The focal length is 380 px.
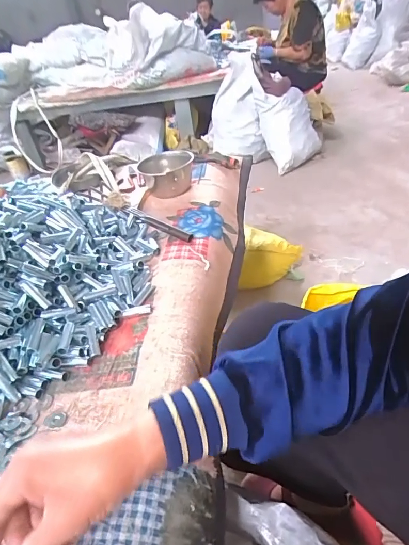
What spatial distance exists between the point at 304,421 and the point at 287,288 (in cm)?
105.5

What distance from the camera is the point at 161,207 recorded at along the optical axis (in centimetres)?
76.0

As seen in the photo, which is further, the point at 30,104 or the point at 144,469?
the point at 30,104

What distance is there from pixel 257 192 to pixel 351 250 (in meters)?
0.721

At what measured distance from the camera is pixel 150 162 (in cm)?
81.8

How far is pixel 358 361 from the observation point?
296mm

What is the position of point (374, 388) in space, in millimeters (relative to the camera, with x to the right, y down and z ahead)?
(133, 91, 294)

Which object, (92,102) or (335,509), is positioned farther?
(92,102)

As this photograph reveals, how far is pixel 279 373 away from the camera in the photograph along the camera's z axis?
28.2cm

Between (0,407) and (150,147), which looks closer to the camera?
(0,407)

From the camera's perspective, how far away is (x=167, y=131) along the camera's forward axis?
247.0cm

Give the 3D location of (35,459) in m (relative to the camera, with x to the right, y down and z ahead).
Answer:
(-0.118, 0.131, 0.262)

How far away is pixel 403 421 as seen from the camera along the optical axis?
31.6cm

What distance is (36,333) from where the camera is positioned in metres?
0.467

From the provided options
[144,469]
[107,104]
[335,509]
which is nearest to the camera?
[144,469]

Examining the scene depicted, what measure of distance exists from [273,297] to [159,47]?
1757mm

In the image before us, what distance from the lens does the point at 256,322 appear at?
429 millimetres

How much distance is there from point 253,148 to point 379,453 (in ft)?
7.098

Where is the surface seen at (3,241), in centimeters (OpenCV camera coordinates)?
(-26.6, -4.1, 49.6)

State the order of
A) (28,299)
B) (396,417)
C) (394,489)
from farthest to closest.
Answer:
1. (28,299)
2. (394,489)
3. (396,417)

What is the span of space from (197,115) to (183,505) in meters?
2.306

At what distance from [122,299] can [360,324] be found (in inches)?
12.54

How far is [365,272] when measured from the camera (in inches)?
51.35
